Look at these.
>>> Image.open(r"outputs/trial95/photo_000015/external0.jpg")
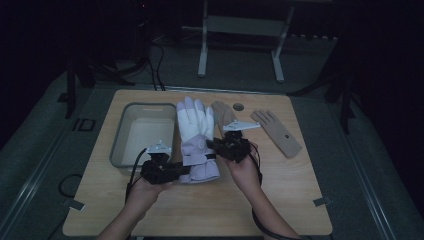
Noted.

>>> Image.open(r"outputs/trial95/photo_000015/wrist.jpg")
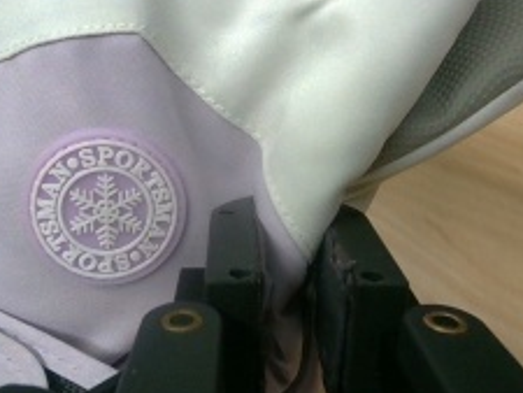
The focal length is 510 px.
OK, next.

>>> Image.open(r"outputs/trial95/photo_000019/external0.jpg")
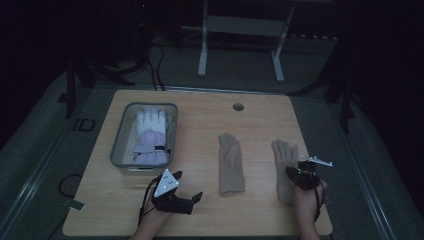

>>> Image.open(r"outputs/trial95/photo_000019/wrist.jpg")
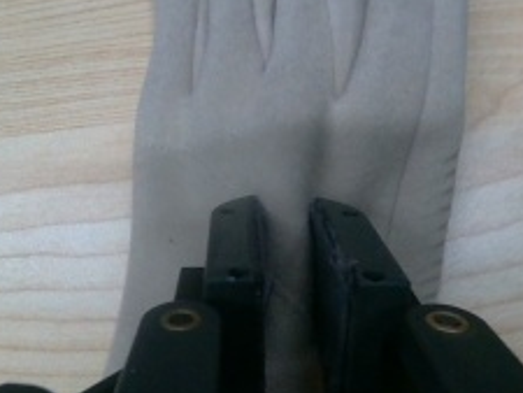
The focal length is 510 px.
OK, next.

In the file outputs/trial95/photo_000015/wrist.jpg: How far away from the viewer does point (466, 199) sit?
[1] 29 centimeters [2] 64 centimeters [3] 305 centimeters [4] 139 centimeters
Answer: [1]
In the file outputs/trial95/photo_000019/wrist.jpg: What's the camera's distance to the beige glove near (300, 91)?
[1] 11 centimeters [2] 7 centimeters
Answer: [1]
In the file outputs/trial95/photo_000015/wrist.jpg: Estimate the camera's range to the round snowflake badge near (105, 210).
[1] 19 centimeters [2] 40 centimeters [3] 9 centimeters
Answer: [3]
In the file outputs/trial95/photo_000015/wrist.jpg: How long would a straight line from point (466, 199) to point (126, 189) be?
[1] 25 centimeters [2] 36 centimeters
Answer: [1]
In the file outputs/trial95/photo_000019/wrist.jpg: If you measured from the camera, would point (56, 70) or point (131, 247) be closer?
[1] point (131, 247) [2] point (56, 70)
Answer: [1]
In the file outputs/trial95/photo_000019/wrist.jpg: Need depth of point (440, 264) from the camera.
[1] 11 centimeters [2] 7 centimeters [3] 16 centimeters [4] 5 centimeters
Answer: [1]
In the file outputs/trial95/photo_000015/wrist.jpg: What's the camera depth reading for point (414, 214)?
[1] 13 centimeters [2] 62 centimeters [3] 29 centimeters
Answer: [3]
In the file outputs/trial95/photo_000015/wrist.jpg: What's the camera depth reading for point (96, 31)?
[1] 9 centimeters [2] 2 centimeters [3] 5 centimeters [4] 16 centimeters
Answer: [1]
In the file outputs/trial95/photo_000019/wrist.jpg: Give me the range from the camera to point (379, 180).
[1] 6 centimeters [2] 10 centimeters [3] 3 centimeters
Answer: [2]
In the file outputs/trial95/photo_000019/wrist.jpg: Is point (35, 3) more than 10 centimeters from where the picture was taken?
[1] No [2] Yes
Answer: [2]
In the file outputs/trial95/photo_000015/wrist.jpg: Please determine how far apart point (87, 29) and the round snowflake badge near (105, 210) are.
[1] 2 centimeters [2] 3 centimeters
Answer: [2]
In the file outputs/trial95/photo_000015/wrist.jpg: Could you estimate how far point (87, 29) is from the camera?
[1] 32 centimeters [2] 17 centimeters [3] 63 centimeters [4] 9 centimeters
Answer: [4]
